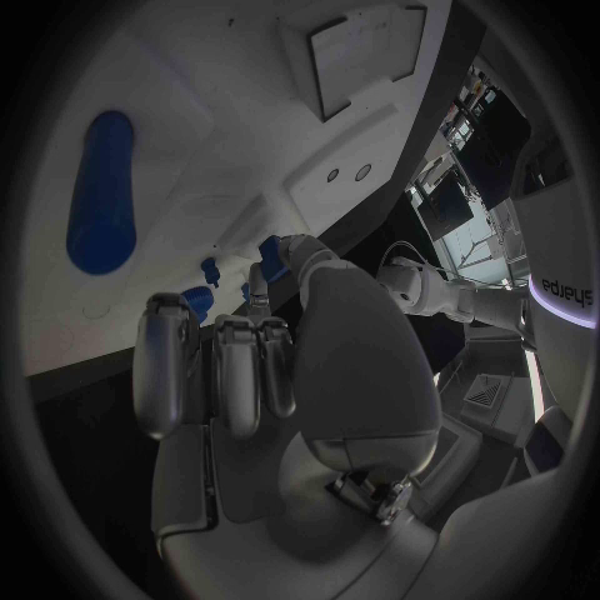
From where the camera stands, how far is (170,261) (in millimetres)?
107

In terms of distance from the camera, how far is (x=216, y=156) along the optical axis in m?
0.070

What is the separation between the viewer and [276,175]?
11.0 centimetres

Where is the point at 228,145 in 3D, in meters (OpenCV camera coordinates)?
(-0.035, -0.064, 0.069)

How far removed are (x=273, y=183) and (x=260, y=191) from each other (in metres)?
0.011

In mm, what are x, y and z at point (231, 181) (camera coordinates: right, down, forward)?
(-40, -59, 90)

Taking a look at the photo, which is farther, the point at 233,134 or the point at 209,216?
the point at 209,216

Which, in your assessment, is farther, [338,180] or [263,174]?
[338,180]

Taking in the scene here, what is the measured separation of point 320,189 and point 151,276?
0.159 metres

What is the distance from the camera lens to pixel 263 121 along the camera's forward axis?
68 millimetres

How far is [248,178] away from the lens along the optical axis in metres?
0.096

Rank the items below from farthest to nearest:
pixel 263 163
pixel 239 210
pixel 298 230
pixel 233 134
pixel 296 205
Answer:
pixel 298 230
pixel 296 205
pixel 239 210
pixel 263 163
pixel 233 134

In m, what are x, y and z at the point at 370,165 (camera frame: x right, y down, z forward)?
(0.083, -0.119, 0.152)

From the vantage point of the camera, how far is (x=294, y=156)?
4.06 inches

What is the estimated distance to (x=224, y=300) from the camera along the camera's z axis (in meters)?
0.246

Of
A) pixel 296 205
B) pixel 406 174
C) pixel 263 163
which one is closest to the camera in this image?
pixel 263 163

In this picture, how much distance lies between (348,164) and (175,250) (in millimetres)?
156

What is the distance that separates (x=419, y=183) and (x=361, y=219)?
1382 millimetres

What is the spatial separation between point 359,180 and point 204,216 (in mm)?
168

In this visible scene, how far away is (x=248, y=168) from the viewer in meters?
0.089

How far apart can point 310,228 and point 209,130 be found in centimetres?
17.4

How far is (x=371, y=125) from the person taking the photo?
0.101 meters

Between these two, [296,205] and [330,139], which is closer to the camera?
[330,139]
